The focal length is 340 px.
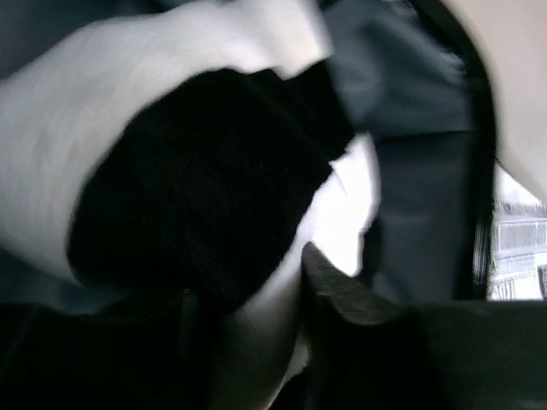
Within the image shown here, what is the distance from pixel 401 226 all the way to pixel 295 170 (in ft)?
0.575

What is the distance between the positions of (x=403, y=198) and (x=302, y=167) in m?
0.176

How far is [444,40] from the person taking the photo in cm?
25.1

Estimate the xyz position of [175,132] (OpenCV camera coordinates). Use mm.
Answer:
(-37, -28, 123)

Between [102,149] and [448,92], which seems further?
[448,92]

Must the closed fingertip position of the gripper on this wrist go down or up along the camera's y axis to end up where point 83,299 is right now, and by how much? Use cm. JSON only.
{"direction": "down", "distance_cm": 3.4}

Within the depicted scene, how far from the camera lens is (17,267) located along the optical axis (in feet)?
0.573

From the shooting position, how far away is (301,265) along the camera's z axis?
11.9cm

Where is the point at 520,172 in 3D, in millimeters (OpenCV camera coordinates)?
(430, -66, 582)

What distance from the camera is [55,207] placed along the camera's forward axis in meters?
0.111

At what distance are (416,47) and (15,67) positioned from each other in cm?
27.0

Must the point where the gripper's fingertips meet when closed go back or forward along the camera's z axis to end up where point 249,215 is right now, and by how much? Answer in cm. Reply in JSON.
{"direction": "back", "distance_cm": 3.3}

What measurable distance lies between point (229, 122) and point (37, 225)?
0.076 metres

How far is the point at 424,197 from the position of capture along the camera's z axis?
0.905 feet

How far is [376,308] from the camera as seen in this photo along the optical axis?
0.240 ft

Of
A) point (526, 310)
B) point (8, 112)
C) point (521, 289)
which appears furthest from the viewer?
point (521, 289)

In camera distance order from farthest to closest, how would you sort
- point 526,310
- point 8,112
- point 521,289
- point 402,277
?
point 521,289, point 402,277, point 8,112, point 526,310

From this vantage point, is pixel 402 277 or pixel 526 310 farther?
pixel 402 277

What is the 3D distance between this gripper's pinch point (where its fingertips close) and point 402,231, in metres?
0.167

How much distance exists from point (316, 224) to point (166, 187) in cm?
6.0

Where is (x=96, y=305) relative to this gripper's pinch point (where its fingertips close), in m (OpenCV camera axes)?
(-0.094, 0.037, 0.034)

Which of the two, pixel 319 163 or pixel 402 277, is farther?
pixel 402 277

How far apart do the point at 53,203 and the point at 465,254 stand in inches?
10.40

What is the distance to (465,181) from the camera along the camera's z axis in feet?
0.880

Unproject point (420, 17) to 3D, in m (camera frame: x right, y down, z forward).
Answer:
(0.104, -0.139, 0.239)

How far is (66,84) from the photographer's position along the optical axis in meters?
0.119

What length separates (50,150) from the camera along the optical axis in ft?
0.366
